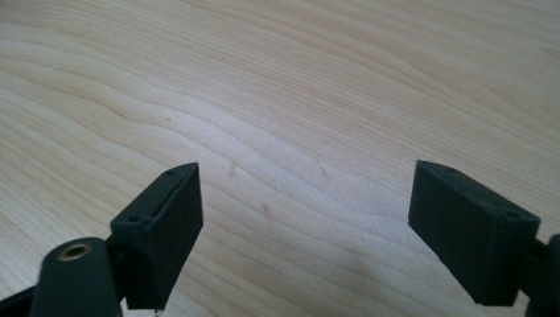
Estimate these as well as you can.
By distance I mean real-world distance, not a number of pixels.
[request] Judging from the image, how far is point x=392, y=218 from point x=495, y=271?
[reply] About 68 mm.
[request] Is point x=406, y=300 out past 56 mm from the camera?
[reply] Yes.
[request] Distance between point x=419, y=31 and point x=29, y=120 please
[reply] About 253 mm.
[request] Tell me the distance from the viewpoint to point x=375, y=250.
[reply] About 127 mm.
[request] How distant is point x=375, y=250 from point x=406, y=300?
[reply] About 22 mm.
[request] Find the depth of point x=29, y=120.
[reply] About 161 mm.
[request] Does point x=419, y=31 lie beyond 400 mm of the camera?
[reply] No.
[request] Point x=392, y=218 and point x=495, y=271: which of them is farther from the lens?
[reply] Point x=392, y=218.
